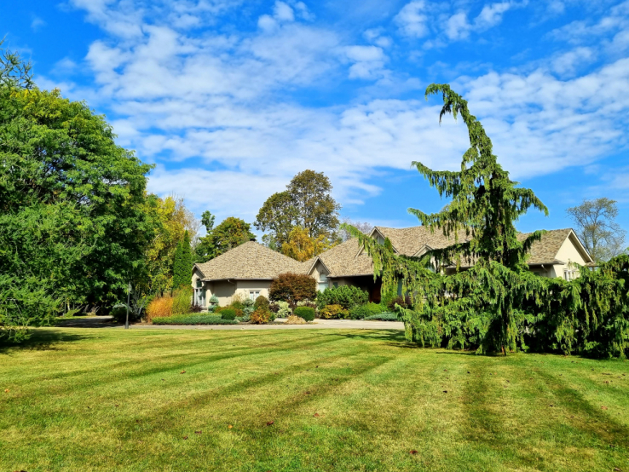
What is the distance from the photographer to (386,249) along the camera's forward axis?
14161 mm

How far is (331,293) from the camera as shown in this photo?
112 ft

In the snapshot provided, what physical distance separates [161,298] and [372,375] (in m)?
27.0

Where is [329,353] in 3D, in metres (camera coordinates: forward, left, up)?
(12.46, -0.42, -3.31)

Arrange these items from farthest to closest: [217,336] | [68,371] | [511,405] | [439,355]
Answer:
[217,336] > [439,355] > [68,371] > [511,405]

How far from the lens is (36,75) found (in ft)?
51.9

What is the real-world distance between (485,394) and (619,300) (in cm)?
636

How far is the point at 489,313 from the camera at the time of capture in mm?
12751

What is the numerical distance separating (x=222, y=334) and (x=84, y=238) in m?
6.95

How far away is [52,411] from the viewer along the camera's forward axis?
6112mm

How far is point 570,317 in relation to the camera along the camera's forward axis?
12.2m

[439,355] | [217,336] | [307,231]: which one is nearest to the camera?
[439,355]

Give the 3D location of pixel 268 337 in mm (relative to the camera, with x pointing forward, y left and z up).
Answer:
(17274, 1827, -4001)

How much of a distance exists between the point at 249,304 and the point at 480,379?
26.6m

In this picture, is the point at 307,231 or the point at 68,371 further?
the point at 307,231

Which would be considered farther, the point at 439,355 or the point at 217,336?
the point at 217,336

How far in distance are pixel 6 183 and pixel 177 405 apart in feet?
31.1

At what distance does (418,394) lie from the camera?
24.0ft

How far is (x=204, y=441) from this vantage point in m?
5.08

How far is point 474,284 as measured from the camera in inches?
513

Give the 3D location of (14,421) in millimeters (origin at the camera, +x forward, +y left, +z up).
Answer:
(5674, 3901, -2415)

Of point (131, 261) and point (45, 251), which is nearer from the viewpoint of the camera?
point (45, 251)

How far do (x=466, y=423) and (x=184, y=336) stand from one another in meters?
14.2
